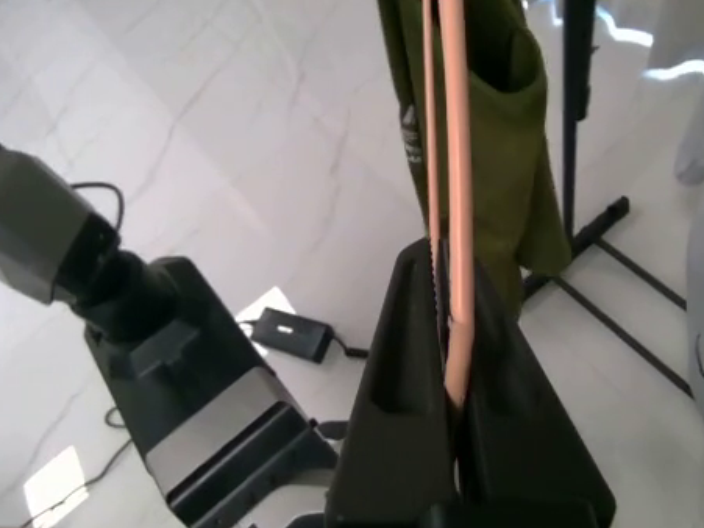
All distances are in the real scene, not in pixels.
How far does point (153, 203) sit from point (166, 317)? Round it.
128 cm
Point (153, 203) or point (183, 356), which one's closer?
Point (183, 356)
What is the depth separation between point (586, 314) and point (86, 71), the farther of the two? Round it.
118 cm
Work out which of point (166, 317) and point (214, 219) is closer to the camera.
Point (166, 317)
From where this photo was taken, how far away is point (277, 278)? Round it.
143 cm
